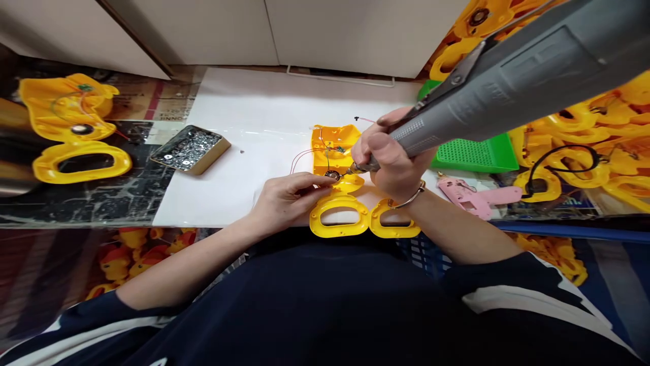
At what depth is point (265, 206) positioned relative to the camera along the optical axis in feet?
0.608

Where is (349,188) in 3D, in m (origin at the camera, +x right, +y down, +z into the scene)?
(0.032, 0.010, 0.256)

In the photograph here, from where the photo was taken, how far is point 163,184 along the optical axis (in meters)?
0.248

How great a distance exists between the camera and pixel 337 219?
0.253 meters

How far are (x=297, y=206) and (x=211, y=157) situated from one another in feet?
0.595

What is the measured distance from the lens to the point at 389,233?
23.7 cm

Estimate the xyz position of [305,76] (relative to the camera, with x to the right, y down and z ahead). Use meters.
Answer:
(-0.049, -0.297, 0.347)

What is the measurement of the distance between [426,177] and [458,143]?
0.114 metres

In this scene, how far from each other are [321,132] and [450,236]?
0.248m

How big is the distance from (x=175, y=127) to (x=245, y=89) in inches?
6.21

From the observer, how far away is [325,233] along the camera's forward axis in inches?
9.05

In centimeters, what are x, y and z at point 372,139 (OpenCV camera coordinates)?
(3.2, -4.2, 12.1)

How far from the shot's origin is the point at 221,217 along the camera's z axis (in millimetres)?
236

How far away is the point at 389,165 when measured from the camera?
12.8 cm

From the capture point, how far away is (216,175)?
259 millimetres

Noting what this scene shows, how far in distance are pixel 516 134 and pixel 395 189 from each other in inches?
12.14

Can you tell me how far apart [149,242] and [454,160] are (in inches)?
48.54

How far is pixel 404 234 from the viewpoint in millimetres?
244
